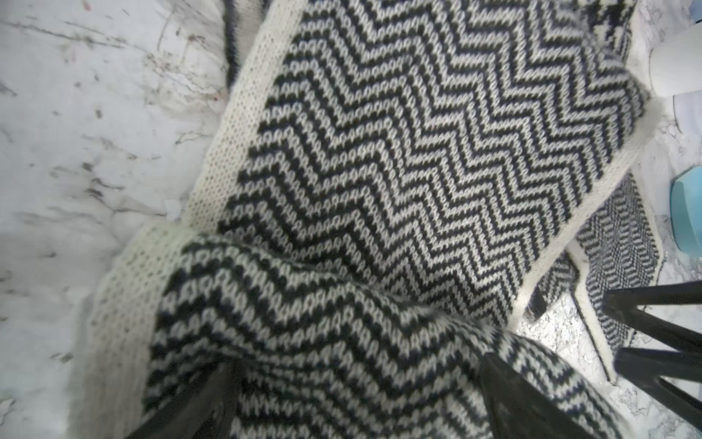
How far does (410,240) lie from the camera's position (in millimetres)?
139

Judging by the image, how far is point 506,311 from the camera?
155 mm

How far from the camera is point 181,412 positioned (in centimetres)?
6.7

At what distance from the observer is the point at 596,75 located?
0.137m

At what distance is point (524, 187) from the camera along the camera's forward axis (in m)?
0.145

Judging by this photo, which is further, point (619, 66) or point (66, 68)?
point (619, 66)

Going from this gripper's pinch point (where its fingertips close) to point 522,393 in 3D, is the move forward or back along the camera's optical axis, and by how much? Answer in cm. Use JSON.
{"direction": "back", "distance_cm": 2.6}

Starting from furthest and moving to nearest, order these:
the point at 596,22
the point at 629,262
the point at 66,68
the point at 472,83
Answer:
1. the point at 629,262
2. the point at 596,22
3. the point at 472,83
4. the point at 66,68

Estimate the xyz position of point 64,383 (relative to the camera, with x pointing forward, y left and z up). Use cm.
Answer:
(9.7, 11.5, -5.9)

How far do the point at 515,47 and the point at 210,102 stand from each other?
0.161 metres

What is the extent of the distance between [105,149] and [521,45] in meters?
0.206

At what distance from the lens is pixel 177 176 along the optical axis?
0.370ft

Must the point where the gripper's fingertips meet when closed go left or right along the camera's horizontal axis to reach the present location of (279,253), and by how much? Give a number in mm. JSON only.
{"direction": "left", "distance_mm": 37}

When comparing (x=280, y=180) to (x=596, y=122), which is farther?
(x=596, y=122)

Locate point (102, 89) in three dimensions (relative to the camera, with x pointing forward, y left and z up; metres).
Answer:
(0.102, 0.105, 0.053)

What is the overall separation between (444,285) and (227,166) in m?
0.131

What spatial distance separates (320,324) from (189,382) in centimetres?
5.2

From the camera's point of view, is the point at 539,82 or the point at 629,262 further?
the point at 629,262

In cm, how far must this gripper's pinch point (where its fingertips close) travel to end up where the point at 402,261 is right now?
6.0

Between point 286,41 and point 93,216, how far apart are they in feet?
0.362

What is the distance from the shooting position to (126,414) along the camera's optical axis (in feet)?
0.286

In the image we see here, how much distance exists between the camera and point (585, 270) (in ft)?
0.803

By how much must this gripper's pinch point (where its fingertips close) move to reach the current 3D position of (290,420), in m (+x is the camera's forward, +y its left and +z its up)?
(0.001, 0.025, -0.022)

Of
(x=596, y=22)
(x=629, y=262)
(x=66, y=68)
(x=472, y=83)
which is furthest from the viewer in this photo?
(x=629, y=262)

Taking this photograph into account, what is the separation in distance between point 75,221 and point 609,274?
454 millimetres

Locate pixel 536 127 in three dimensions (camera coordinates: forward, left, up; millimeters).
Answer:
(139, -103, 51)

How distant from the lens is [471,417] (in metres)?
0.097
